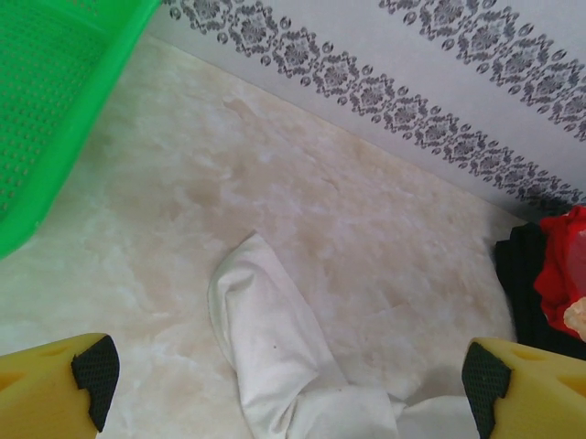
[INFO] L/R offset to the white shirt at pixel 265,339: 2 centimeters to the left.
[INFO] estimated depth of the white shirt at pixel 265,339: 34 centimeters.
